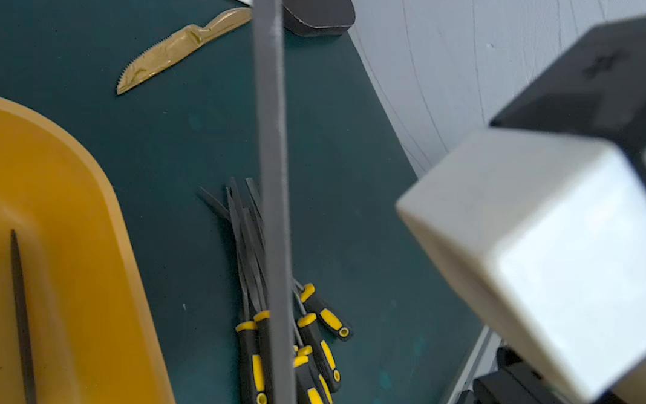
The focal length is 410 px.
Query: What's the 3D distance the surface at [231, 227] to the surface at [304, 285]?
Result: 8.1 centimetres
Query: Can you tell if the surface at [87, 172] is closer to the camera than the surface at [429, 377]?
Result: Yes
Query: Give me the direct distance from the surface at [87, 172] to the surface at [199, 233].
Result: 11.7 centimetres
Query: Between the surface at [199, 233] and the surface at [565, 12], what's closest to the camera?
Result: The surface at [199, 233]
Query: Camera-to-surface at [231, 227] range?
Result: 31.2 centimetres
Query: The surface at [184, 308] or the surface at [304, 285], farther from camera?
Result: The surface at [304, 285]
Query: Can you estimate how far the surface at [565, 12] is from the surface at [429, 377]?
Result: 45.5 centimetres
